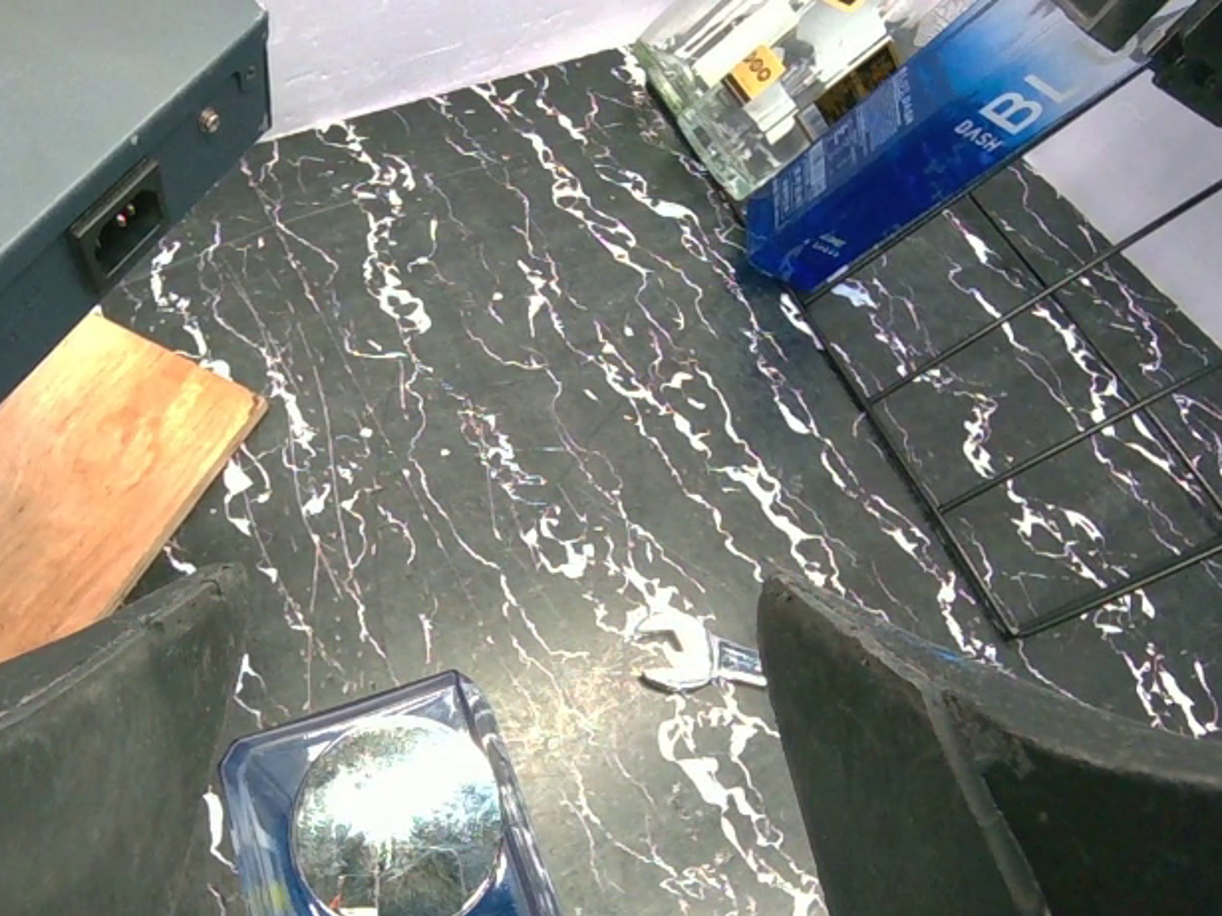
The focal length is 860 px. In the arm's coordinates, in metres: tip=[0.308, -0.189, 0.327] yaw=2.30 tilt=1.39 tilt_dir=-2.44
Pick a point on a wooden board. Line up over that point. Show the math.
Wooden board: at (46, 511)
Going straight down, the gripper lands at: (429, 831)
Offset right in the image ≈ -0.214 m
Offset up in the image ≈ 0.155 m
Image right, in the arm's axes = (cos(yaw), sin(yaw)) = (cos(2.30), sin(2.30)) = (-0.666, 0.746)
Image up, in the arm's axes = (-sin(yaw), cos(yaw)) = (-0.746, -0.666)
Move = offset right * image right + offset up * image up = -0.214 * (-0.666, 0.746) + 0.155 * (-0.746, -0.666) = (0.027, -0.263) m
Goal = tip + move = (0.308, -0.189) + (0.027, -0.263) = (0.335, -0.452) m
Length of the move = sqrt(0.027^2 + (-0.263)^2) = 0.264 m
Lined up before the move (within 0.02 m)? 0.264 >= 0.02, so no
